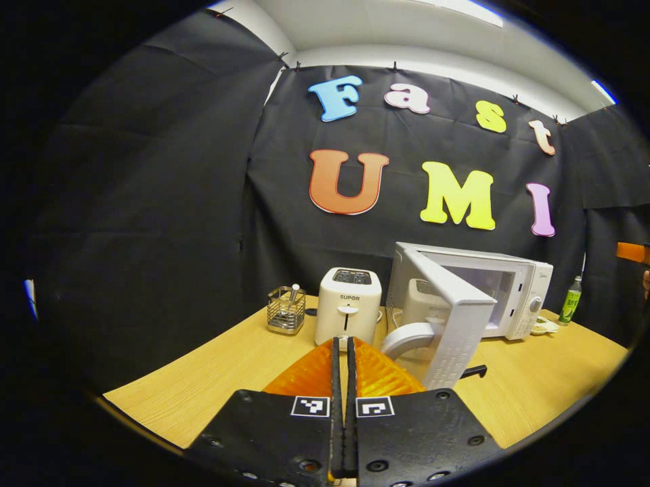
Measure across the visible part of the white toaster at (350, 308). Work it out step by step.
True size ≈ 11.7 cm
Opposite edges: (318, 305), (379, 311)
Size in the image = √((379 − 318)² + (311 − 305)²) = 61 px
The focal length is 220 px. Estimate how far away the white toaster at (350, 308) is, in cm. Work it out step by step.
Distance from the camera = focal length × true size / size in the image = 220 × 11.7 / 61 = 42.2 cm
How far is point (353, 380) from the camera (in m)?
0.087
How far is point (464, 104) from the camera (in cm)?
78.0
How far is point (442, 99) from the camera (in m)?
0.791
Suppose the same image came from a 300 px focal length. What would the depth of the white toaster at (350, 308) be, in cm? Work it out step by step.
Distance from the camera = focal length × true size / size in the image = 300 × 11.7 / 61 = 57.5 cm
